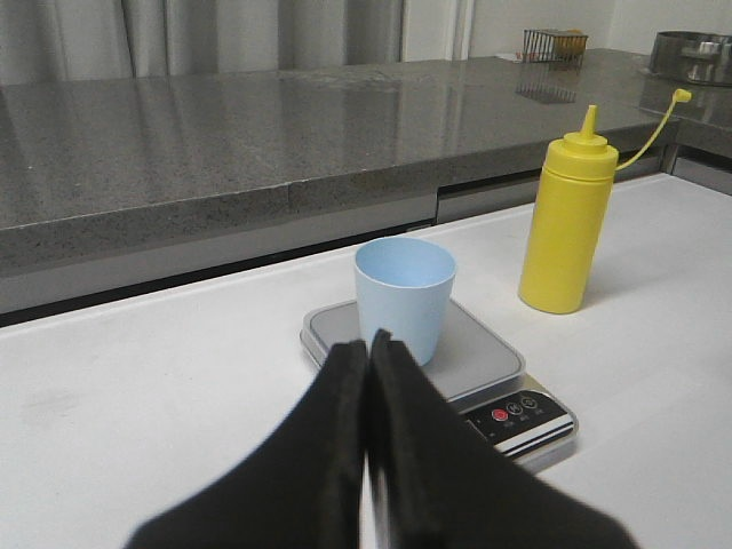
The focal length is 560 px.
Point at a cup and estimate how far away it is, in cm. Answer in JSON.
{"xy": [405, 275], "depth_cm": 44.9}
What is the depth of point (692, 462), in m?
0.405
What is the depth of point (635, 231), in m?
0.752
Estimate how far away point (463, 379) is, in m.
0.423
